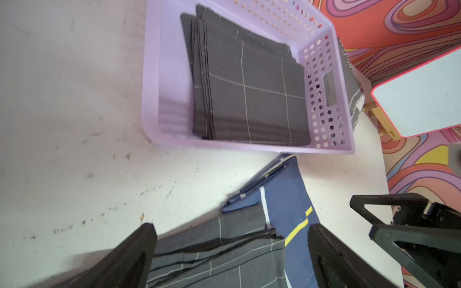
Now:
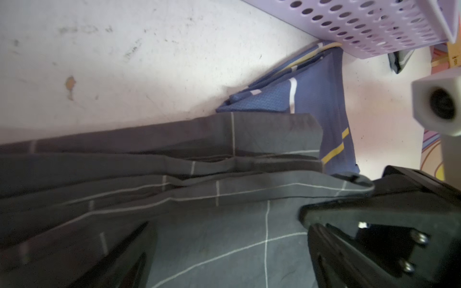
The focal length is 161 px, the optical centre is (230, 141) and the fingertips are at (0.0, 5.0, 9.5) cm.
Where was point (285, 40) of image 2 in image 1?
[252, 161]
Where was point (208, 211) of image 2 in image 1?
[206, 281]
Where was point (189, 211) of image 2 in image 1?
[195, 282]
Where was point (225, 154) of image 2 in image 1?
[216, 243]
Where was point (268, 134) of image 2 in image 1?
[238, 225]
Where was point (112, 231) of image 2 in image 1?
out of view
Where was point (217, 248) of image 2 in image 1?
out of view
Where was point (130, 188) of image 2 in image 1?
[164, 273]
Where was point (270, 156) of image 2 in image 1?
[239, 237]
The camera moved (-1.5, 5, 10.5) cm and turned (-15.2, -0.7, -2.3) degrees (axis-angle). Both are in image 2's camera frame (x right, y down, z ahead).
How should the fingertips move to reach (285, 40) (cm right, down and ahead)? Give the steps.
Same point in image 1: (252, 161)
Lens distortion: small, but non-square pixels can throw off triangulation
Estimated depth ≈ 15.0 cm
Right of the camera ≈ 5.1 cm
Down from the camera ≈ -8.8 cm
From the fingertips = (right, down, depth) - fingertips = (5.1, -8.8, 15.0) - (0.0, 5.0, 9.5) = (5.1, -13.8, 5.5) cm
Between the fingers? no
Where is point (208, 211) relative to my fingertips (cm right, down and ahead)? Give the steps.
Same point in image 1: (206, 281)
Lens distortion: small
Corrected for the turn = (206, 281) rotated by (15.2, 0.7, 2.3) degrees = (208, 218)
Parallax in y = 218 - 211 = 7 px, too small to triangulate
Estimated depth ≈ 11.0 cm
Right of the camera ≈ -1.5 cm
Down from the camera ≈ 4.5 cm
From the fingertips = (right, down, depth) - fingertips = (-1.5, 4.5, 11.0) - (0.0, 5.0, 9.5) = (-1.5, -0.5, 1.5) cm
Between the fingers? no
